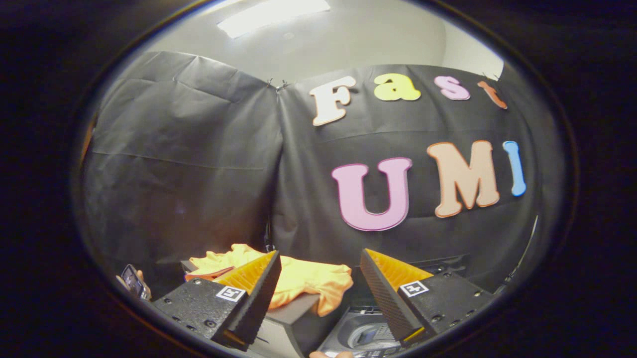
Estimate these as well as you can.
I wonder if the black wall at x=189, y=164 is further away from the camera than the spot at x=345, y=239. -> No
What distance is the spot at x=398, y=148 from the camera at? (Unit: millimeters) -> Approximately 548 millimeters
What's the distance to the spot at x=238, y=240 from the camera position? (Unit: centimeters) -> Approximately 54.6 centimeters
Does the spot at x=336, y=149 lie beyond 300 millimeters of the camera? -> Yes
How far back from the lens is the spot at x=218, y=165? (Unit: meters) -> Approximately 0.506 meters
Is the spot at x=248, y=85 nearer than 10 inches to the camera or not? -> No
